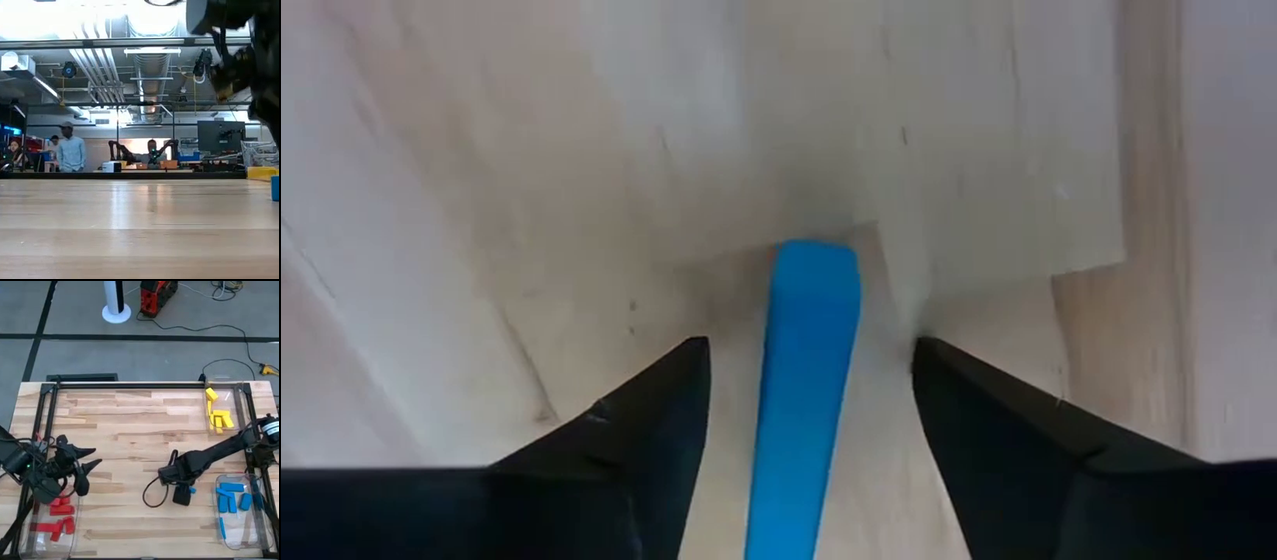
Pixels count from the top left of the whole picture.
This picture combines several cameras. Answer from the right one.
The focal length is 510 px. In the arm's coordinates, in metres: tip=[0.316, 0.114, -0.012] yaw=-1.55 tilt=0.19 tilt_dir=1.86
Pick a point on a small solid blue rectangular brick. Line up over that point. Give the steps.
Small solid blue rectangular brick: pixel (803, 381)
Going straight down, the gripper lands at: (827, 363)
Gap right in the picture ≈ -0.003 m
Gap up in the picture ≈ 0.007 m, ignoring height (the point only appears below the landing spot because of the viewpoint)
Picture right, in the arm's axes = (cos(yaw), sin(yaw)) = (cos(-1.55), sin(-1.55)) = (0.021, -1.000)
Picture up, in the arm's axes = (-sin(yaw), cos(yaw)) = (1.000, 0.021)
Move = gap right · picture right + gap up · picture up = -0.003 · (0.021, -1.000) + 0.007 · (1.000, 0.021) = (0.007, 0.003) m
Target = tip + move = (0.316, 0.114) + (0.007, 0.003) = (0.323, 0.117) m
Distance to move = √(0.007² + 0.003²) = 0.008 m
Lined up already (within 0.02 m)? 0.008 < 0.02, so yes
